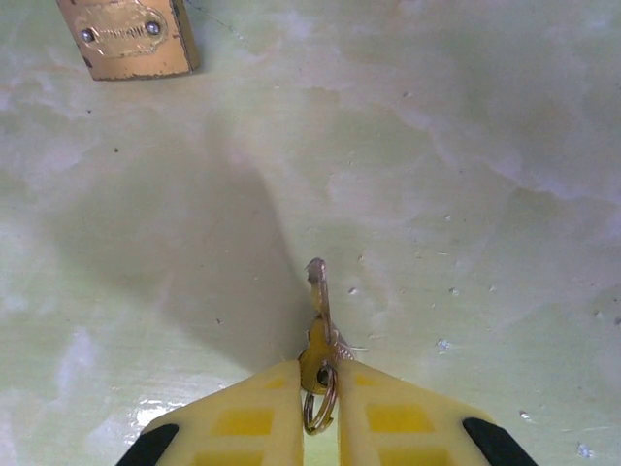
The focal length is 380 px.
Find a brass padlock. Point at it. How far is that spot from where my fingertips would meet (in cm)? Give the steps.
Where the fingertips would meet: pixel (320, 381), depth ≈ 9.3 cm
Brass padlock: pixel (128, 39), depth ≈ 9.4 cm
Forward = object depth − fingertip depth = 9.4 − 9.3 = 0.1 cm
Right of the fingertips ≈ -4.8 cm
Down from the fingertips ≈ -8.5 cm
Distance = √(forward² + right² + down²) = √(0.1² + (-4.8)² + (-8.5)²) = 9.8 cm
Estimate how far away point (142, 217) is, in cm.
10.6
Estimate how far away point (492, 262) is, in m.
0.09
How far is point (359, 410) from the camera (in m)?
0.07
